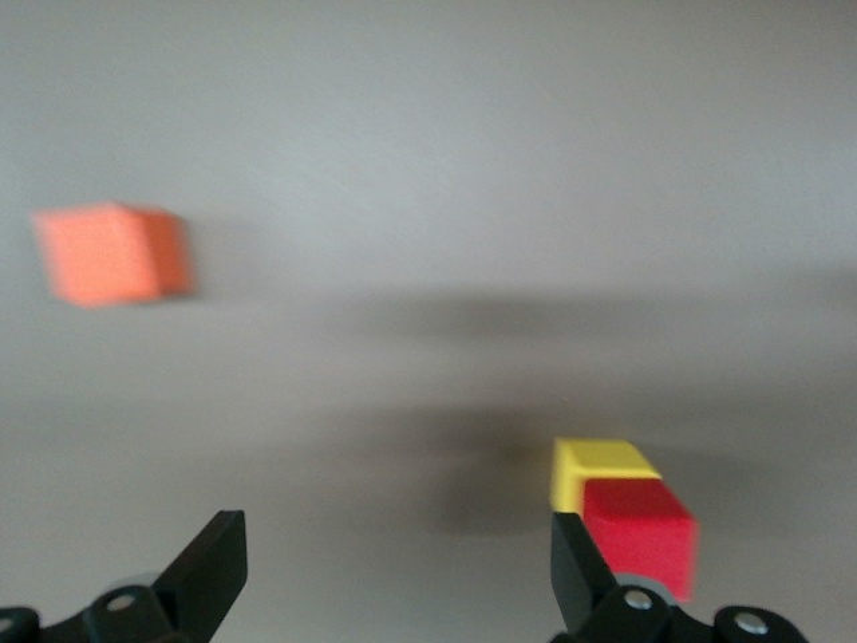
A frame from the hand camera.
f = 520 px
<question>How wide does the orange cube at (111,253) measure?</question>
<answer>My estimate is 5.5 cm.</answer>
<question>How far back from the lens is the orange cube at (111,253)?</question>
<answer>29.3 cm.</answer>
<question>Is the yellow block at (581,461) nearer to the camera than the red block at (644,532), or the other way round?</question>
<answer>The red block is nearer.</answer>
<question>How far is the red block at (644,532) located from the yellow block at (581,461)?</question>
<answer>About 6.7 cm, straight-line.</answer>
